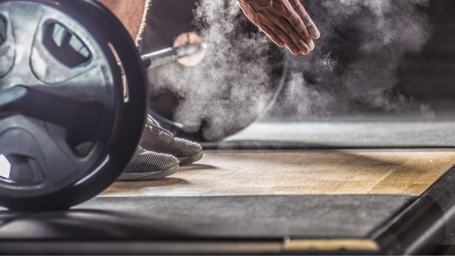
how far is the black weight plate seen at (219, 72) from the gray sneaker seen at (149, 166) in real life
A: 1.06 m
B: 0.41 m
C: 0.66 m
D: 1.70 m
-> C
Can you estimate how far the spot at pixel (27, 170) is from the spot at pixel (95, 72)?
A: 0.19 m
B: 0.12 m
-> A
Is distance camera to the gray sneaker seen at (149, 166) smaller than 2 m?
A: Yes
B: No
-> A
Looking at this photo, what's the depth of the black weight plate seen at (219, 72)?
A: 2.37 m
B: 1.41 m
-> A
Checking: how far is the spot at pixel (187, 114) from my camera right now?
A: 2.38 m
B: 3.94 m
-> A
